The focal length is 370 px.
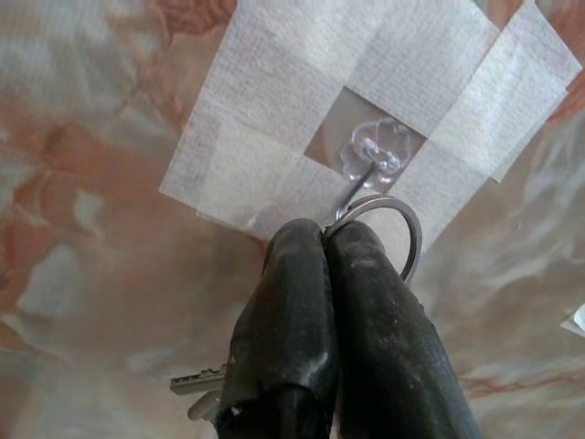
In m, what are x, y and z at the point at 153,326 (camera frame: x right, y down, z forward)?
(-0.052, 0.042, 0.137)

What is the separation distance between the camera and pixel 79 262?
4.51 inches

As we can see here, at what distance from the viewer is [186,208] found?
0.364 ft

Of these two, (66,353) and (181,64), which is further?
(66,353)

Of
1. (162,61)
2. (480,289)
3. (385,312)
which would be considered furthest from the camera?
(480,289)

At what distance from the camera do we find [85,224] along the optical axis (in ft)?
0.35

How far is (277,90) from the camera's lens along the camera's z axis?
9.7cm

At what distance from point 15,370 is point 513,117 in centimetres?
19.3

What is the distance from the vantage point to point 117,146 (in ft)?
0.32

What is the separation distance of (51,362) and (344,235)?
120mm

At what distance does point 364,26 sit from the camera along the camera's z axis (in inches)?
3.61

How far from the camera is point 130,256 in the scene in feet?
0.38

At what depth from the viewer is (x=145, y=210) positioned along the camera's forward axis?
0.11 meters

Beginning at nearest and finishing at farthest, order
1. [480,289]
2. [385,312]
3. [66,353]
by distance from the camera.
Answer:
[385,312] < [66,353] < [480,289]

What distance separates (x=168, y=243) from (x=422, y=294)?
0.345 ft

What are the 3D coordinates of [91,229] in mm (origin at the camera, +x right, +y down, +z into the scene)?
(-59, 4, 108)

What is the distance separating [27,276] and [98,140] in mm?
53

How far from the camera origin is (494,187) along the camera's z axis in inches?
5.11

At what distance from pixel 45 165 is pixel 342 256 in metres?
0.08

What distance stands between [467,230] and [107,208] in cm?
12.4

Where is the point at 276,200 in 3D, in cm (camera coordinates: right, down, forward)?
(-0.5, -0.4, 11.5)

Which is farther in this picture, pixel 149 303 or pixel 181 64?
pixel 149 303

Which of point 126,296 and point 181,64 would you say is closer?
point 181,64
